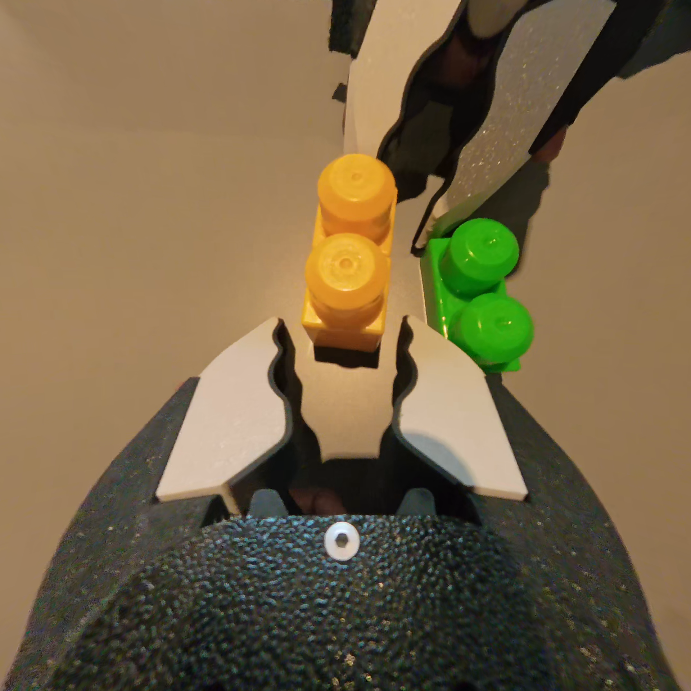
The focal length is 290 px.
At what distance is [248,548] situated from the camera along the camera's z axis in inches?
1.89

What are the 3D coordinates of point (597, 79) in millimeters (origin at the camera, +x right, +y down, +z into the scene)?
(86, -91, 99)

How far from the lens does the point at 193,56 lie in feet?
0.606

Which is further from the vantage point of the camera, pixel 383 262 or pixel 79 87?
pixel 79 87

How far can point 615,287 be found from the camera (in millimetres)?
148

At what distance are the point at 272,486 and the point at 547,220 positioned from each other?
184 millimetres

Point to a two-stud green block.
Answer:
(478,295)

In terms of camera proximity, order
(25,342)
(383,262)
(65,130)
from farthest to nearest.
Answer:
(65,130) → (25,342) → (383,262)

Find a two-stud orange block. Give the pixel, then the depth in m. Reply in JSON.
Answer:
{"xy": [348, 277], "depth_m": 0.090}

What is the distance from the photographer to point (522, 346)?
10.4 centimetres

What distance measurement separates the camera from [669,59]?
177 millimetres

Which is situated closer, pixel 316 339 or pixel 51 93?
pixel 316 339

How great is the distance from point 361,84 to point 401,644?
0.519 ft

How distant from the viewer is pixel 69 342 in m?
0.146

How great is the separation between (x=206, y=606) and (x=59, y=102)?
0.279 metres

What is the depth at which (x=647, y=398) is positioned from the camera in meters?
0.136

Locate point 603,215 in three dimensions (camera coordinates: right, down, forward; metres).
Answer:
(0.139, -0.070, 0.156)

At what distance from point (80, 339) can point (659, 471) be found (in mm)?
281

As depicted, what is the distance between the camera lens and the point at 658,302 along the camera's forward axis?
146mm
